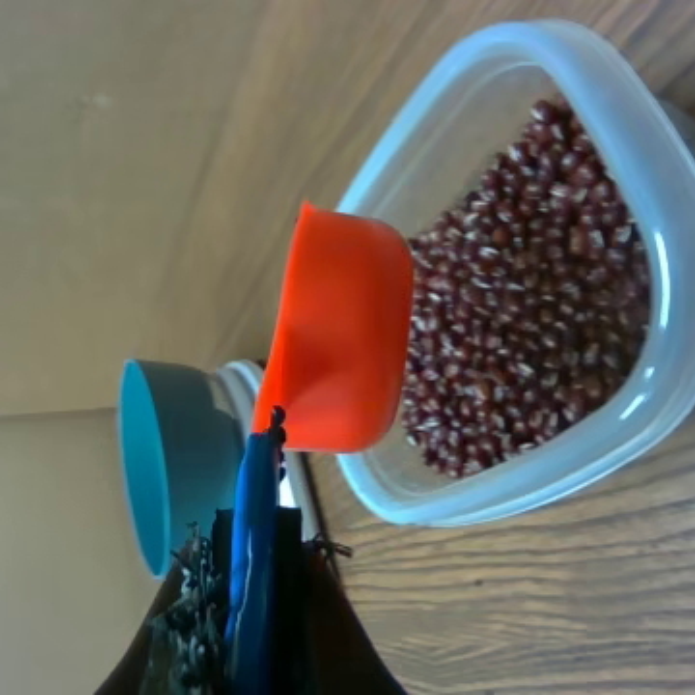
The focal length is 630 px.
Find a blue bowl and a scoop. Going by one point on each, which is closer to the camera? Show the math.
Blue bowl: pixel (182, 446), depth ≈ 41.7 cm
Scoop: pixel (336, 365), depth ≈ 13.7 cm
Depths: 13.7 < 41.7
Closer to the camera: scoop
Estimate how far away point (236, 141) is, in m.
0.543
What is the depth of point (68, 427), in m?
1.245
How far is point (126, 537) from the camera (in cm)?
121.4
